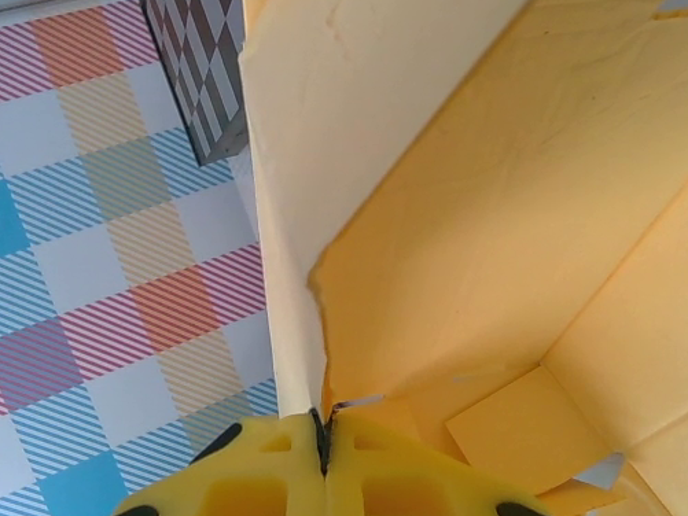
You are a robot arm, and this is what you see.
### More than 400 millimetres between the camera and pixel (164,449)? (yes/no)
Yes.

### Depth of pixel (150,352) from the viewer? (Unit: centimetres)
The camera is 66.2 centimetres from pixel (150,352).

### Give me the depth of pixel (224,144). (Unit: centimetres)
Pixel (224,144) sits about 44.9 centimetres away.

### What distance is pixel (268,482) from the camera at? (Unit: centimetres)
About 7.0 centimetres.

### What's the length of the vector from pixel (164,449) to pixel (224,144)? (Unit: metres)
The distance is about 0.416 metres.

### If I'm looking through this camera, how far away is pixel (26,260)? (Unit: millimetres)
Pixel (26,260) sits about 618 millimetres away.

